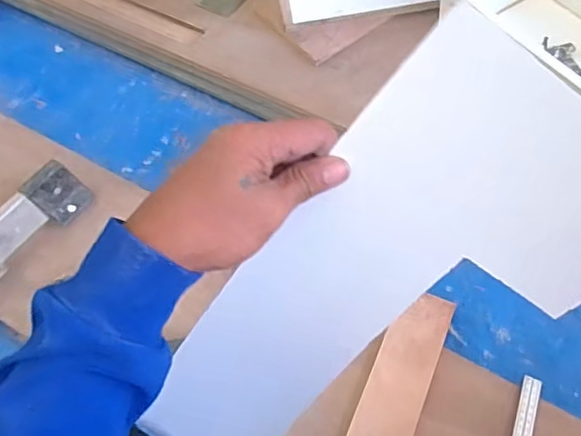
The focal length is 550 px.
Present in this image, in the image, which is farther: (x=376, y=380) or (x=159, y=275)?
(x=376, y=380)

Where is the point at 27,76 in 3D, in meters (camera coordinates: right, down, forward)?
(-0.518, -0.295, 1.196)

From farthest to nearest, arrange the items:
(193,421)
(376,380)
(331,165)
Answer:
(376,380) → (193,421) → (331,165)

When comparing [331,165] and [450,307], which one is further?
[450,307]

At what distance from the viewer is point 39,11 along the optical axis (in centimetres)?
126.2

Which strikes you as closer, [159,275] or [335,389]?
[159,275]

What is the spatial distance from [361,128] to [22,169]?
0.846m

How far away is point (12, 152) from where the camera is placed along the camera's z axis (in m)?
1.069

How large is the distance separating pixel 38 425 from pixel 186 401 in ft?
0.690

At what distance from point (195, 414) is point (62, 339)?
9.26 inches

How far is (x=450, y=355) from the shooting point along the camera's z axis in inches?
31.33

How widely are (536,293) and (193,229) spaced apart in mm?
244

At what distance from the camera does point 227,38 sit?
109.0 cm

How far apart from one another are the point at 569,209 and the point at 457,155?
0.081 m

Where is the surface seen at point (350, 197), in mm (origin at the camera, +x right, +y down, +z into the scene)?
(43, -15, 379)

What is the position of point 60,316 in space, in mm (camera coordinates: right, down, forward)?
(-110, 46, 305)

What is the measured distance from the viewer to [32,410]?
30.7cm

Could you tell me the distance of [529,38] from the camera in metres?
0.943

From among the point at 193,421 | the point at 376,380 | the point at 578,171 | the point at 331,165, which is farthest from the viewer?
the point at 376,380

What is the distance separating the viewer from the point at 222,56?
1.080 m

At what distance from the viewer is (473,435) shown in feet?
2.413

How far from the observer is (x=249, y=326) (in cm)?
46.6

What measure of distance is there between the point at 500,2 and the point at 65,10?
91.4 centimetres
